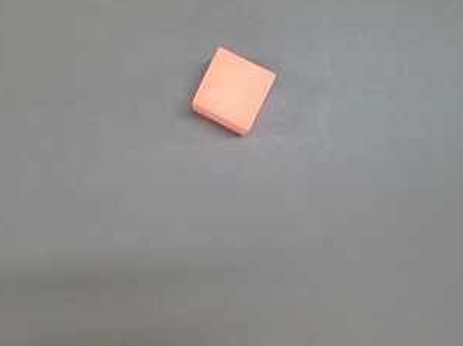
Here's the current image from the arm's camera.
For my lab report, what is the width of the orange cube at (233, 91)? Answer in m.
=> about 0.065 metres
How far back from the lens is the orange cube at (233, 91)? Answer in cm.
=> about 56.9 centimetres
